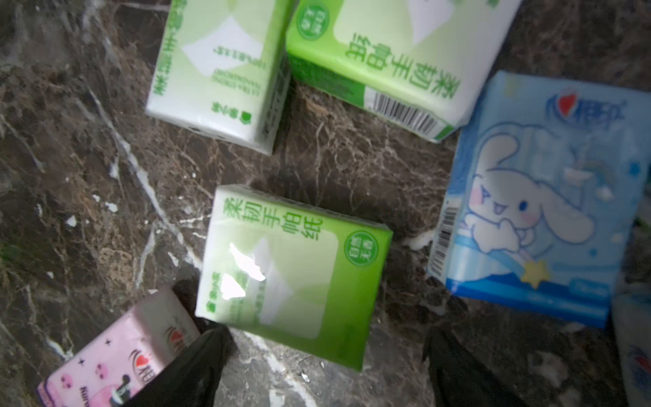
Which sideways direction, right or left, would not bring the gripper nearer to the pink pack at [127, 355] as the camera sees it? right
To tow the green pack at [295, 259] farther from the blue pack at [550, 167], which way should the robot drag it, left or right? left
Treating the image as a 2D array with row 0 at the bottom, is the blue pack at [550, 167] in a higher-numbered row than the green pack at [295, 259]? yes
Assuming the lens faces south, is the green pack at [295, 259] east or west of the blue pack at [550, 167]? east
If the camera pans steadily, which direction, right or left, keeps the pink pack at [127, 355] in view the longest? left
